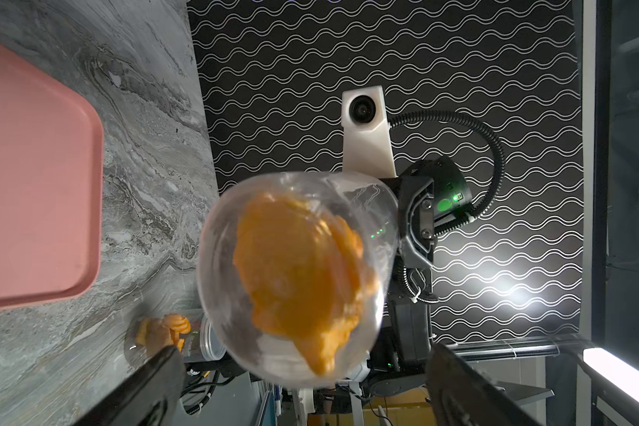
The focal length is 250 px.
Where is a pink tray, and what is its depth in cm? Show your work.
Position in the image: (24, 127)
Edge pixels: (25, 61), (25, 305)
Size in the image = 305 − 61 = 244 px
Physical size ≈ 22.2 cm
Depth = focal length × physical size / size in the image = 250 × 22.2 / 244 = 22.7 cm
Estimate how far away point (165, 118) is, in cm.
48.3
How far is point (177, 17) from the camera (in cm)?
56.9
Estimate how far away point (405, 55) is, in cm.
64.7
